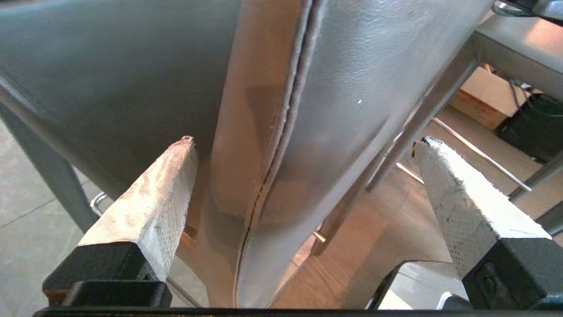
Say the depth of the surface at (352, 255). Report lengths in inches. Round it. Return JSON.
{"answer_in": 33}
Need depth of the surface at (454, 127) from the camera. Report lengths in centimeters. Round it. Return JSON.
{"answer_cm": 138}
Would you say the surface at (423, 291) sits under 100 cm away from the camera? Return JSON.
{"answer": true}
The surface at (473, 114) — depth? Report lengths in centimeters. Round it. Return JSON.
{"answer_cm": 136}
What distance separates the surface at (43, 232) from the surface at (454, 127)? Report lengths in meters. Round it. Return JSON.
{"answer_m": 1.62}
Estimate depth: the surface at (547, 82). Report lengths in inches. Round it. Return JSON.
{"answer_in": 21}
